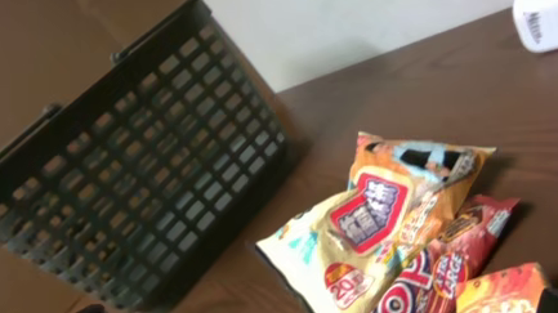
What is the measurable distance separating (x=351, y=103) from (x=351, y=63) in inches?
9.03

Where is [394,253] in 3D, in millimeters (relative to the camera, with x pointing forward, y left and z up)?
(320, -92, -76)

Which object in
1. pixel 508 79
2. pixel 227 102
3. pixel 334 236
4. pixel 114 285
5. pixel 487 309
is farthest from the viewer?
pixel 227 102

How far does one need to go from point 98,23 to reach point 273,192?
22.64 inches

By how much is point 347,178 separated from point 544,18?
270mm

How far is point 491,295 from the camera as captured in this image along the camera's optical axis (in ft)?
0.762

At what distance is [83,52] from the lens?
0.901 metres

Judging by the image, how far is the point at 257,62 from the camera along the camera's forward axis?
112.1 cm

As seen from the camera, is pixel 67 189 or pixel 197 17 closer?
pixel 67 189

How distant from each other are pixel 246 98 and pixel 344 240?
316mm

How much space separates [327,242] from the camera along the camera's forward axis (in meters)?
0.331

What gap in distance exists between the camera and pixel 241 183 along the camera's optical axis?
1.974ft

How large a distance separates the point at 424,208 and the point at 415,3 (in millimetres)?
474

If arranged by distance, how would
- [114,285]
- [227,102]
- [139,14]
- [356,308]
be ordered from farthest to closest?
[139,14], [227,102], [114,285], [356,308]

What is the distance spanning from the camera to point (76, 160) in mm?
495

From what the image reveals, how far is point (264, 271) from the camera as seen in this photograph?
478mm

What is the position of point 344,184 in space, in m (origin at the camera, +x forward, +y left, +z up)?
(0.505, -0.081, -0.035)

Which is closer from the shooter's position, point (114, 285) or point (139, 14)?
point (114, 285)

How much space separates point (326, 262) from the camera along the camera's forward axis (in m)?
0.319

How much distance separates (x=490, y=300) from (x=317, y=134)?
476 mm

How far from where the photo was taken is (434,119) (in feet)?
1.577

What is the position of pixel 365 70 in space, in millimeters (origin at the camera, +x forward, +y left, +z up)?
(778, -162, 160)

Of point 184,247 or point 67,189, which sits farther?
point 184,247
